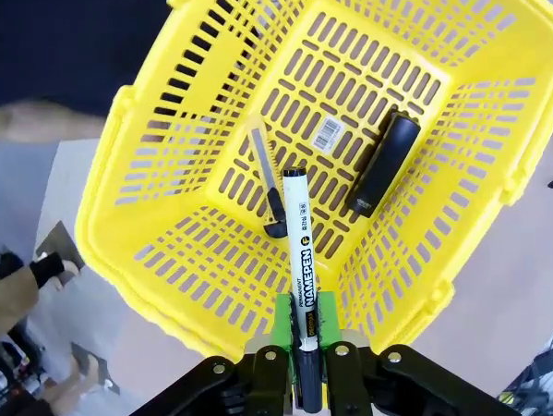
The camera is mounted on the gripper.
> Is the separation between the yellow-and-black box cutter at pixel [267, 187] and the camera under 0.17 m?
nope
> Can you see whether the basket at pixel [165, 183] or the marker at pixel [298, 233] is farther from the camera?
the basket
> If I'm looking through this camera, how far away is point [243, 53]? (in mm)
roughly 306 mm
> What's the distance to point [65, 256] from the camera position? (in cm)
roughly 161.0 cm
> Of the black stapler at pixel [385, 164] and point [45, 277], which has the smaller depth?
the black stapler at pixel [385, 164]
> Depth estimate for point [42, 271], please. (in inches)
roughly 56.5 in
